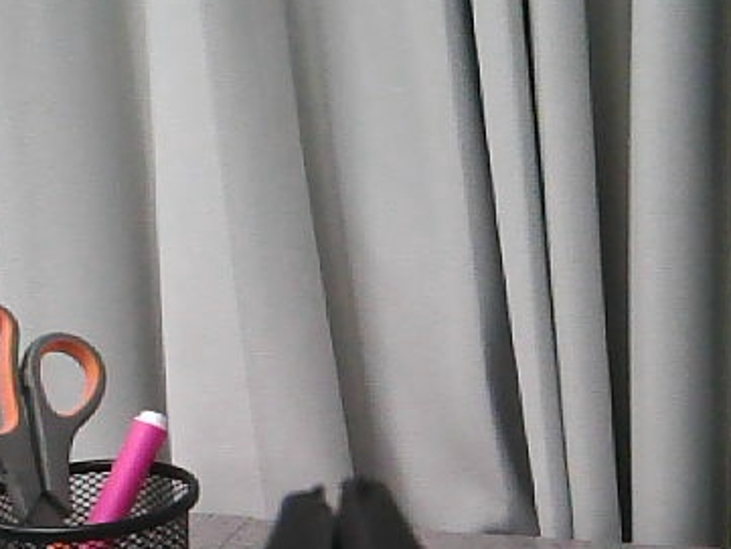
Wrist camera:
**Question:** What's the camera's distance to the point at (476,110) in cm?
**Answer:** 62.3

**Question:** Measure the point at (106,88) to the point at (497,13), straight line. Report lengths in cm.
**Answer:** 26.9

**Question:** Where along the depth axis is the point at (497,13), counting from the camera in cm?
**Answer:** 59.4

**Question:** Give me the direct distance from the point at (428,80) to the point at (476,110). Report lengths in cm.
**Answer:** 3.6

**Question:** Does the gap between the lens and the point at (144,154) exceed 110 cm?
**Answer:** No

